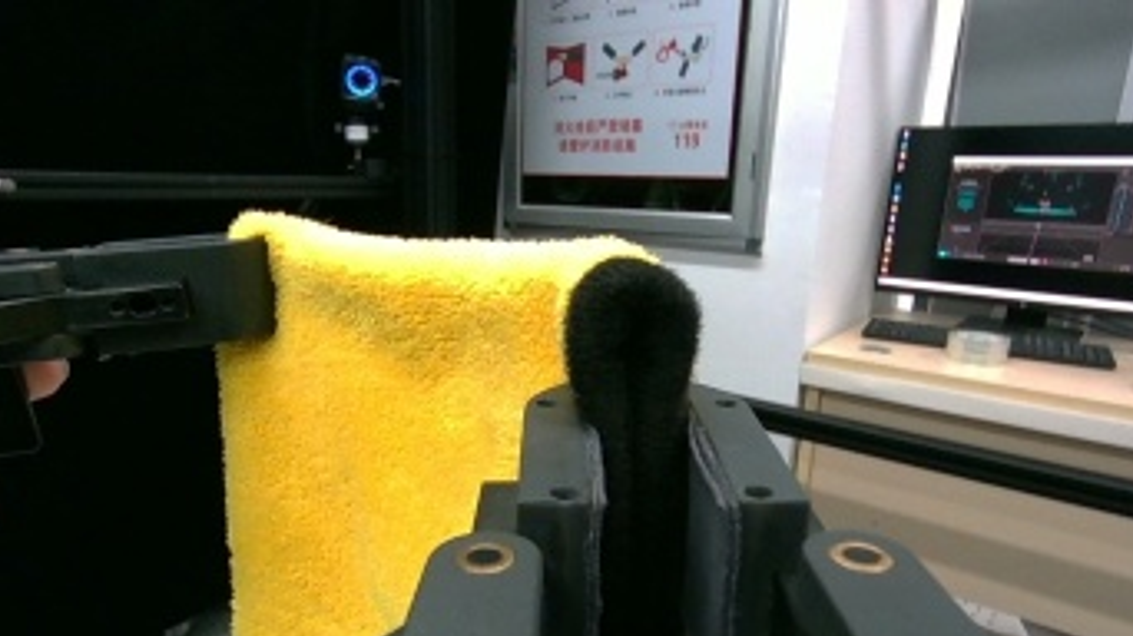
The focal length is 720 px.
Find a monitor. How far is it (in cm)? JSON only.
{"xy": [1078, 220], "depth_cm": 138.8}
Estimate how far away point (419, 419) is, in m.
0.164
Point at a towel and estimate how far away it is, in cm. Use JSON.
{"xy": [372, 402], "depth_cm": 16.9}
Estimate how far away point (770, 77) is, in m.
1.276
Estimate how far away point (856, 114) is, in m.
1.331
